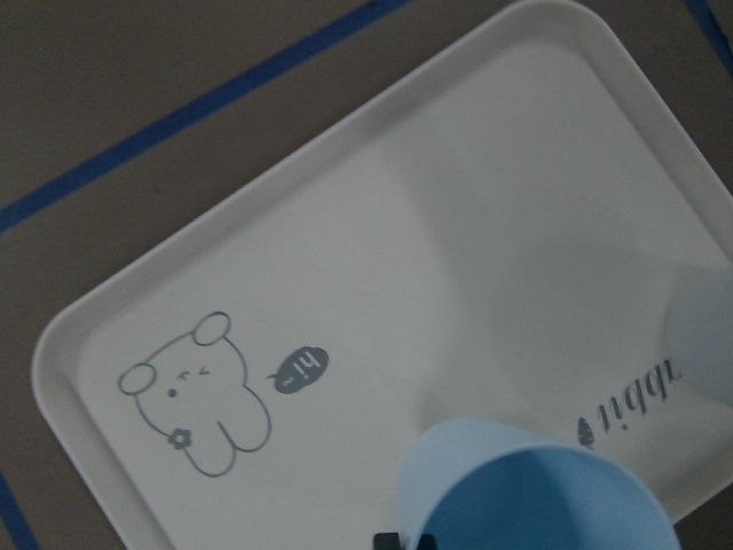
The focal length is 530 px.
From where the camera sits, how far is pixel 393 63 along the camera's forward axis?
25.3 cm

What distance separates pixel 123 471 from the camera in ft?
0.79

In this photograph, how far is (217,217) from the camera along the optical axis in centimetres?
23.9

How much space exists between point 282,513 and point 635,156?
230 millimetres

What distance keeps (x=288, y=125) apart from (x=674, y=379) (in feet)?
0.70

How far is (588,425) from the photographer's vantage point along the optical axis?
0.786 feet

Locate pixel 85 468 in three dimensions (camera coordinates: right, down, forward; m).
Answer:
(-0.124, 0.084, 0.234)

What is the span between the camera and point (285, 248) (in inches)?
9.72

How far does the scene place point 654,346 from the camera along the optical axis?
241 millimetres

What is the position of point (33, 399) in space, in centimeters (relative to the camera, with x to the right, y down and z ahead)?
(-15.4, 5.6, 24.5)

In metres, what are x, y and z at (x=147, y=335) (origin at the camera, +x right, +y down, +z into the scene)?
(-0.101, 0.026, 0.245)

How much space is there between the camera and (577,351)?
242 mm

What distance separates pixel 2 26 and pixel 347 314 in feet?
0.72

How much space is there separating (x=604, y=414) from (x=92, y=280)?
0.24 m

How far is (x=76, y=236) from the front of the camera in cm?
25.0

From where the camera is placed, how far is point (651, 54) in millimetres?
252

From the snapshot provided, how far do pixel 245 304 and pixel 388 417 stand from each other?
3.29 inches

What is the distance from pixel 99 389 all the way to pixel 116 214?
8.1cm
